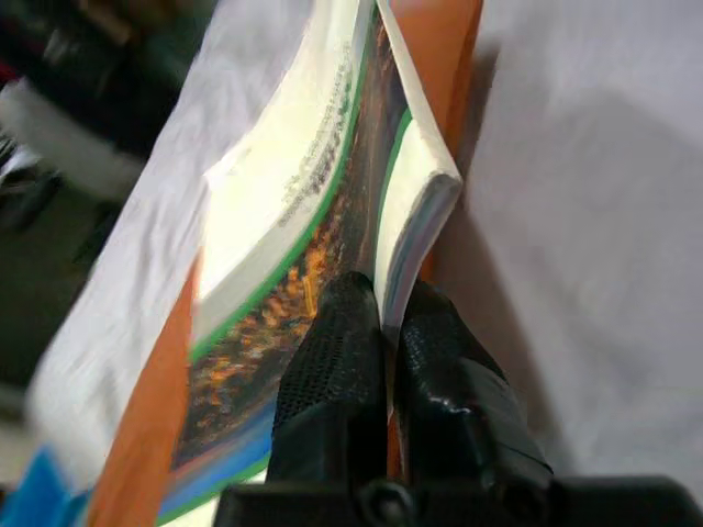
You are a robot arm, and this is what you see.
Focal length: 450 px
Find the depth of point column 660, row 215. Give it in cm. 22.2 centimeters from the camera.
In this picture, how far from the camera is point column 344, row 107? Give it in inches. About 6.3 inches from the camera.
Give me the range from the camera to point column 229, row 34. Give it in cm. That's 90.1 centimeters.
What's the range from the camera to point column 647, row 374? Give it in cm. Roughly 19.0 centimeters.
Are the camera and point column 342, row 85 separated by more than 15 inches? No.
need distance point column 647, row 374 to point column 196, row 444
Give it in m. It comes to 0.186 meters.
